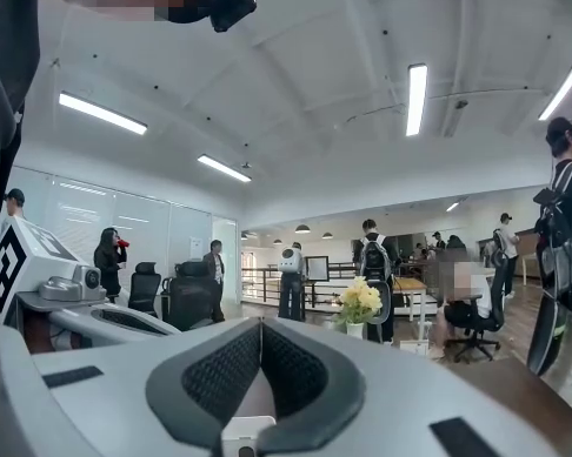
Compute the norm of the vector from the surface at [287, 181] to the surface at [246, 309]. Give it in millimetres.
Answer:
I'd say 3218 mm.
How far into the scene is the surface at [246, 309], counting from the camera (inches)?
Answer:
Its depth is about 150.9 in.
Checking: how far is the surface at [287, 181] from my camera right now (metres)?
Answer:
It's 4.255 m away.
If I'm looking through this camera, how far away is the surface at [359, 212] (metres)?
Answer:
Maybe 3.596 m.
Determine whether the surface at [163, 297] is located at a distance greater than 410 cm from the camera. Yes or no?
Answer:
No.
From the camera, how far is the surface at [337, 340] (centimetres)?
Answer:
I'd estimate 7.6 cm.
